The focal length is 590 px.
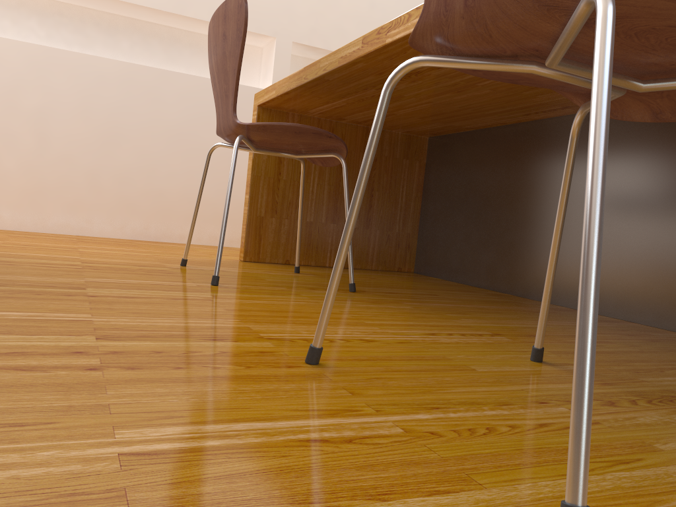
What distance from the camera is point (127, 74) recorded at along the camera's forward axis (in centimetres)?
262

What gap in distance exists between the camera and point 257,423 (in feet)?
1.61

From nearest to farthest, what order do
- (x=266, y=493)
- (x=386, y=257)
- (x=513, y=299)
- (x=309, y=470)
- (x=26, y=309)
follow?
(x=266, y=493)
(x=309, y=470)
(x=26, y=309)
(x=513, y=299)
(x=386, y=257)

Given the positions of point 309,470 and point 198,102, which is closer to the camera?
point 309,470

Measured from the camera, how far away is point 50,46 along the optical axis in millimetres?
2680

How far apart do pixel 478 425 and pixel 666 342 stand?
83 centimetres

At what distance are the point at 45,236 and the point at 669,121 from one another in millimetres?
2307

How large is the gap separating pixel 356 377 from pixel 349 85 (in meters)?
1.13

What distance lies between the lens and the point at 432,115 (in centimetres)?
194

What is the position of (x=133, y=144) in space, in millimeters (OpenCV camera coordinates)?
(-929, -494, 2661)

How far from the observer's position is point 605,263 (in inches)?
61.6

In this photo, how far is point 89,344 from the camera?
2.30 ft

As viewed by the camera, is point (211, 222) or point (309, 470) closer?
point (309, 470)

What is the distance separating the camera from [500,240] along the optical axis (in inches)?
76.7

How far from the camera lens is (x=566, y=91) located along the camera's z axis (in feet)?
2.43

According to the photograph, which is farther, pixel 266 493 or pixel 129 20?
pixel 129 20

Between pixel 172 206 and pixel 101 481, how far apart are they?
2.50 m

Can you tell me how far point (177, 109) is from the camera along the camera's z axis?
273cm

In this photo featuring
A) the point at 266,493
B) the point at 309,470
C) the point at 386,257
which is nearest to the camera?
the point at 266,493

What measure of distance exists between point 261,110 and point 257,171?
0.71 ft

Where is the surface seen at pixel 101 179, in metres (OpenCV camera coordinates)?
(-1.06, -0.33, 2.62)

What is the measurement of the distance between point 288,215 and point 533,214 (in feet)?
2.83

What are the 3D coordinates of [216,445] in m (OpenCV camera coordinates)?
(-0.09, 0.14, 0.44)
